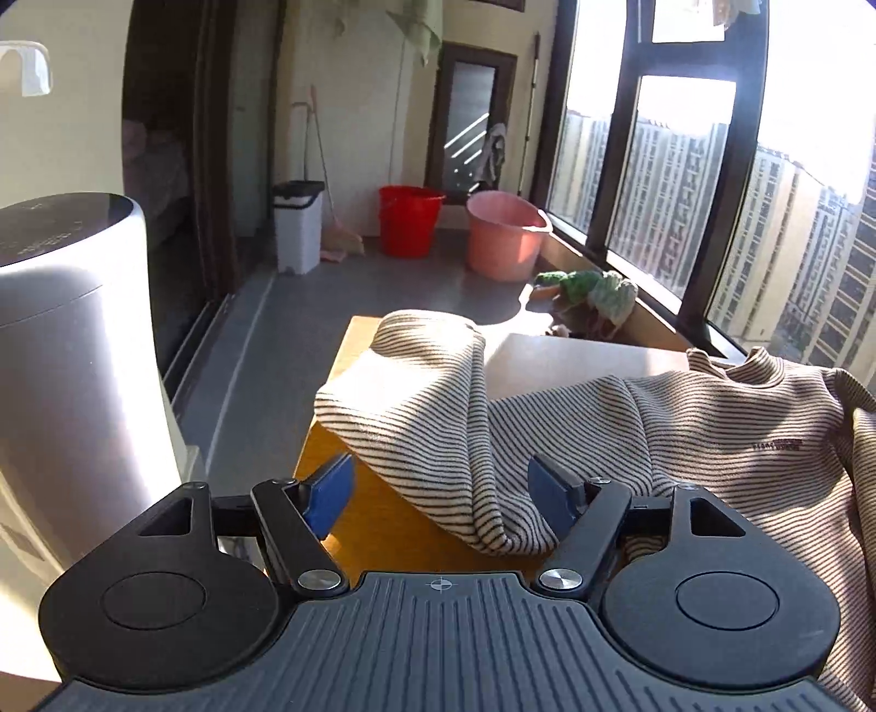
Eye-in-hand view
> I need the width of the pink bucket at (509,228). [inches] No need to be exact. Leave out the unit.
14
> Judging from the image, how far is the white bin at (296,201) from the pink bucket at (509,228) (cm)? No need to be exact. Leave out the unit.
93
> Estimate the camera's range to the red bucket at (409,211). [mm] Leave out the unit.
1863
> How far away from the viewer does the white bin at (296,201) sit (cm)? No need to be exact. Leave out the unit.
152
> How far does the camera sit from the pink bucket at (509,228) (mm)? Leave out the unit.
1736
